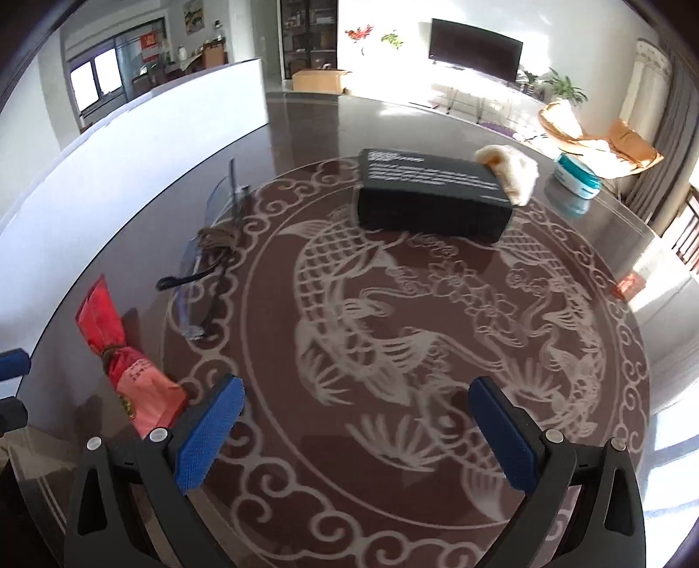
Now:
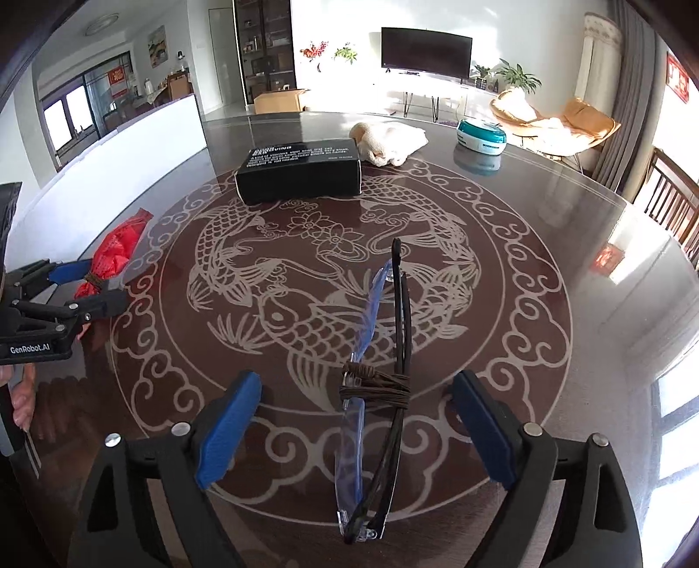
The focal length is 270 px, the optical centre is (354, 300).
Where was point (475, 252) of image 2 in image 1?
[600, 336]
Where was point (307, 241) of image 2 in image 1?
[459, 308]
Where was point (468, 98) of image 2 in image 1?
[513, 103]
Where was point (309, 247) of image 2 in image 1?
[464, 318]
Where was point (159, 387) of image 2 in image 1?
[282, 511]
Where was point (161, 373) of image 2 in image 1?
[281, 492]
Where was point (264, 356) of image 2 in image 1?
[436, 473]
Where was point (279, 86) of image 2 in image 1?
[320, 64]
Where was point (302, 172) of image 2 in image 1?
[449, 206]
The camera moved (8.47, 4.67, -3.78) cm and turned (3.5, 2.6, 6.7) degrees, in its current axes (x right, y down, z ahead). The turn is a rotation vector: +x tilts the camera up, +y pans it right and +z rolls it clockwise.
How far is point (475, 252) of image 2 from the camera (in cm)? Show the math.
In image 1: (600, 336)
Lens distortion: too large to triangulate
Depth by eye ≈ 17.2 cm
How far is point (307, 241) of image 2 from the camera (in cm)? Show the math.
In image 1: (459, 308)
Lens distortion: small
With the camera's turn undone = (459, 308) rotated by (-3.5, -2.6, -6.7) degrees = (447, 313)
Shift in x = 447 − 307 = 140 px
Pixels from centre = 447 − 354 = 93 px
Depth = (focal length × move right − pixels from centre × move ahead) / shift = (270 × 8.47 − 93 × (-3.78)) / 140 = (2286.9 − (-351.54)) / 140 = 2638.44 / 140 = 18.8 cm
